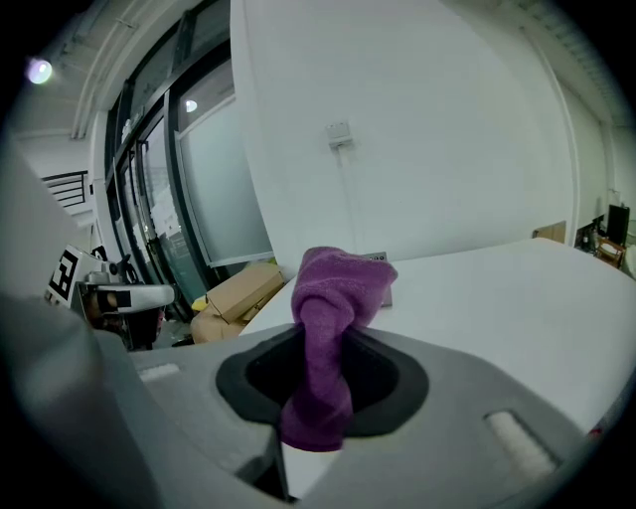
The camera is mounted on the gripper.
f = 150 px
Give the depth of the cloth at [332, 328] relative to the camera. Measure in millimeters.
94 mm
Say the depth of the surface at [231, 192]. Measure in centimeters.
97.2 cm
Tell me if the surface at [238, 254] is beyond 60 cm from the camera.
yes
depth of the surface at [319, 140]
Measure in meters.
0.490 m
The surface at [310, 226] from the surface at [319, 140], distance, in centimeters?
33.5 cm
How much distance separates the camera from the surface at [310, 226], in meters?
0.602 m
